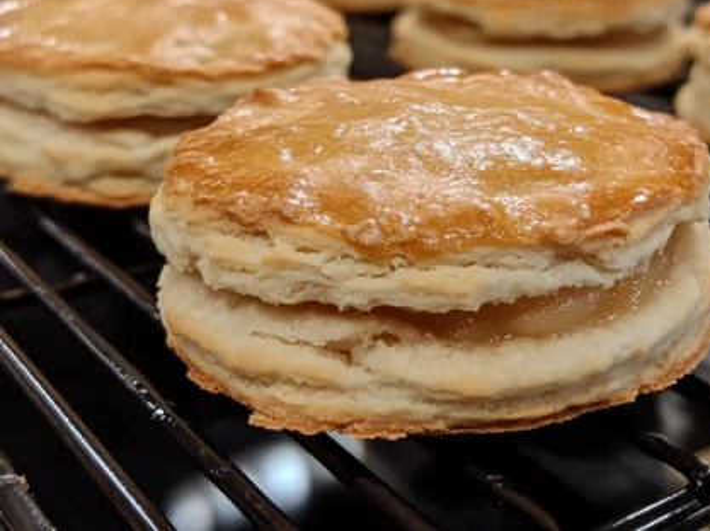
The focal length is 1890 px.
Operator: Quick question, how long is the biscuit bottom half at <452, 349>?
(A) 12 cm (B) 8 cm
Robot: (B)
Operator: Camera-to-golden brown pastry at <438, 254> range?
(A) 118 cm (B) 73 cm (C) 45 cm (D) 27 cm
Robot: (D)
